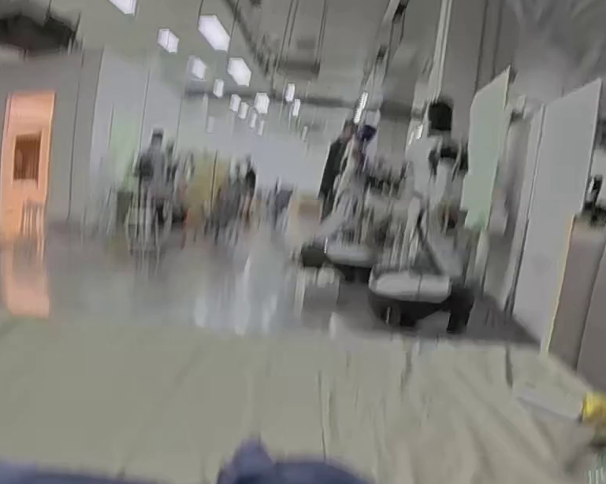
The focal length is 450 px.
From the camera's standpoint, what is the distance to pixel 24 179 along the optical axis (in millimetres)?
6646

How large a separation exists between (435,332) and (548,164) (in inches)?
62.02

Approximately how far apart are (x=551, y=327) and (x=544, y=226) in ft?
7.270

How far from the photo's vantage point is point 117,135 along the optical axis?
7108 millimetres

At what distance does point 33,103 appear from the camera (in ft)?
21.634

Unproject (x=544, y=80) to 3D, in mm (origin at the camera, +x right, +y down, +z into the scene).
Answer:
(3455, -2616, 5898)

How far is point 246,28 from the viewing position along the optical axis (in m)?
7.474

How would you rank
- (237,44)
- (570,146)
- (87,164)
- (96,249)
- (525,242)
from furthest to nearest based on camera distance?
(237,44) → (87,164) → (96,249) → (525,242) → (570,146)

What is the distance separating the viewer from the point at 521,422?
0.646m

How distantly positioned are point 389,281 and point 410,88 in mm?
5347

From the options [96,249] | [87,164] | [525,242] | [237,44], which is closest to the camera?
[525,242]

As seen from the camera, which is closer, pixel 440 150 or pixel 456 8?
pixel 440 150

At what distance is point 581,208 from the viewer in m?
2.361

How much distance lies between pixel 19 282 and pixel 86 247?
5.884ft

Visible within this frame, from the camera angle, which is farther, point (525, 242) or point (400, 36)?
point (400, 36)

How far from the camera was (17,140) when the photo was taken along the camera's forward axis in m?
6.587

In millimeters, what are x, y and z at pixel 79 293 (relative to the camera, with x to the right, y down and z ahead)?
(-1902, 344, 3541)

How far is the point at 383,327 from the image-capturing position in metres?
2.852

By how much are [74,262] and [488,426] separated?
504.7 centimetres

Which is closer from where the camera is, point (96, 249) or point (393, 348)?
point (393, 348)

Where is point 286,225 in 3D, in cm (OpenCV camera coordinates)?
(-26.7, -27.1, 720.5)

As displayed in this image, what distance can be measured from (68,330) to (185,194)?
20.184 ft

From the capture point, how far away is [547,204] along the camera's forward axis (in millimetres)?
2971
